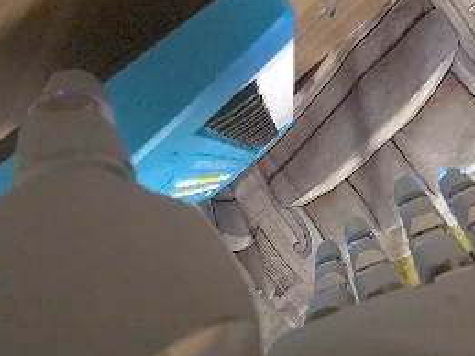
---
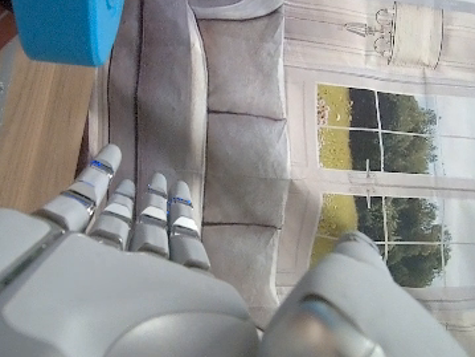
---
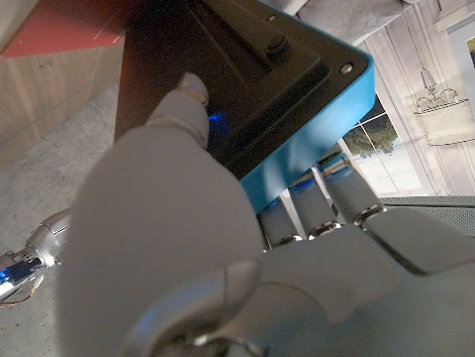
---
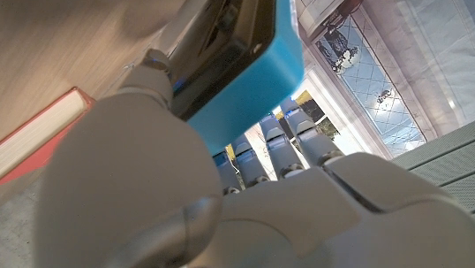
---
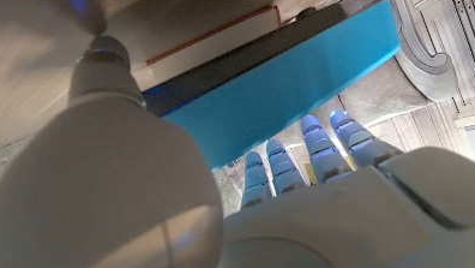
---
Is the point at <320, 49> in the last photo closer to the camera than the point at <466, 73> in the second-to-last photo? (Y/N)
Y
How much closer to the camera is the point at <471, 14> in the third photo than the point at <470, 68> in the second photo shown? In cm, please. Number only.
30.6
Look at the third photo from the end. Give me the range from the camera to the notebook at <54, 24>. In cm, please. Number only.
24.9
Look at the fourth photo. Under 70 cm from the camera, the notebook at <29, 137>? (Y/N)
Y
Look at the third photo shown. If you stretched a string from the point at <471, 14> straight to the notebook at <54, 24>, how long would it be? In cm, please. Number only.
65.0
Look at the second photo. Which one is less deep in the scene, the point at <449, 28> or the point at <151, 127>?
point at <151, 127>
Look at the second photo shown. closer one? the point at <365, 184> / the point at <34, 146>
point at <34, 146>
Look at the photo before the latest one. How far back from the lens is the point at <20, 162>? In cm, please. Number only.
28.5
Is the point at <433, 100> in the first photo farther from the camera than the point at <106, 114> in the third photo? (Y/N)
N
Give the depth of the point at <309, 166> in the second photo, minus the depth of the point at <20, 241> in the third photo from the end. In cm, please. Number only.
-21.3
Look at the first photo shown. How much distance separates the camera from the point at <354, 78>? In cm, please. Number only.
79.3
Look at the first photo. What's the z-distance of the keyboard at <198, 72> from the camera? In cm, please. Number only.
18.2
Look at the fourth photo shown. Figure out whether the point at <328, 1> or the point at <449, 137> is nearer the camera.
point at <328, 1>
